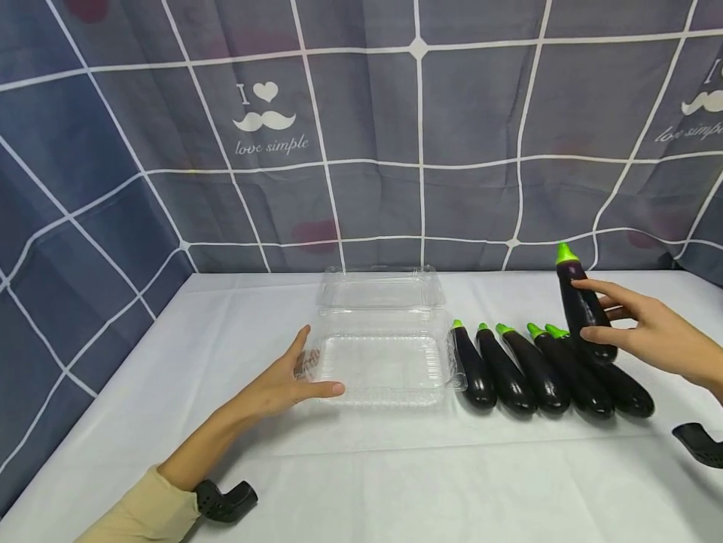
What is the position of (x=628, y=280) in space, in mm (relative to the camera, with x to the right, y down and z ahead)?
(471, 19, 611)

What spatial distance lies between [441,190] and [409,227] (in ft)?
0.328

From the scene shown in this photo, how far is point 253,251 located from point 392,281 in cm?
28.2

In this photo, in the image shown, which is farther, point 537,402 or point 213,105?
point 213,105

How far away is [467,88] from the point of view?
1.500 feet

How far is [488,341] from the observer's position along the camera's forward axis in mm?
509

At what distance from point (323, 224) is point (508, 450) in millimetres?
469

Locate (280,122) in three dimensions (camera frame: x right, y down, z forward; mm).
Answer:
(-119, -245, 515)

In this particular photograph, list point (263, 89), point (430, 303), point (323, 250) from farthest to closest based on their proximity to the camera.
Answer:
1. point (323, 250)
2. point (430, 303)
3. point (263, 89)

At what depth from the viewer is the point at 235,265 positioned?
0.720 metres

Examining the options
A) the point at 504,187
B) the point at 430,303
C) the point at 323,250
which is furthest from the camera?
the point at 323,250

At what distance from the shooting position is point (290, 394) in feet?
1.265

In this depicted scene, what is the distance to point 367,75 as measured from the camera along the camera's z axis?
1.495ft

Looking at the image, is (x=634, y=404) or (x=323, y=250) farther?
(x=323, y=250)

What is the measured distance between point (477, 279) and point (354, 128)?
1.256 ft

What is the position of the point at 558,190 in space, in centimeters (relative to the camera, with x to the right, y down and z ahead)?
(32.4, -14.7, 57.0)

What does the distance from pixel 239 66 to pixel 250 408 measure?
0.482 m

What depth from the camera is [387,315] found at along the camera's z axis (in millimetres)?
587

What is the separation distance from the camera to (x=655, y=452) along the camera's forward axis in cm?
39.1

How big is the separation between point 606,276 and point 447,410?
424 millimetres

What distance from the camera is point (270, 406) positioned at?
1.233 ft

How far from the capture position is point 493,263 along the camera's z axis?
674 mm
